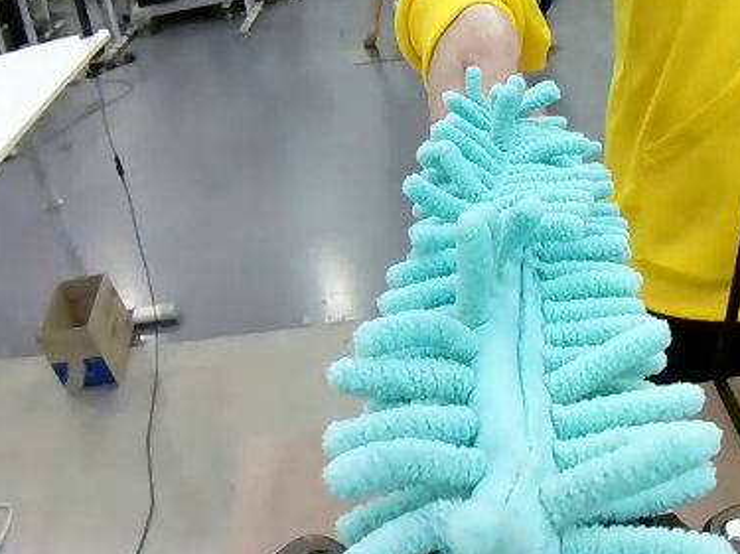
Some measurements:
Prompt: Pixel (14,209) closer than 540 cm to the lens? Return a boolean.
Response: true

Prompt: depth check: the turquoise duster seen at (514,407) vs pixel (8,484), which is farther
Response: pixel (8,484)

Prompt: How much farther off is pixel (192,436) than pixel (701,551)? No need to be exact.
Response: roughly 167 cm

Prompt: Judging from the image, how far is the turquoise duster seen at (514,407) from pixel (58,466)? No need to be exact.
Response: roughly 190 cm

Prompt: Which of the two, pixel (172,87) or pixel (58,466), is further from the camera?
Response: pixel (172,87)

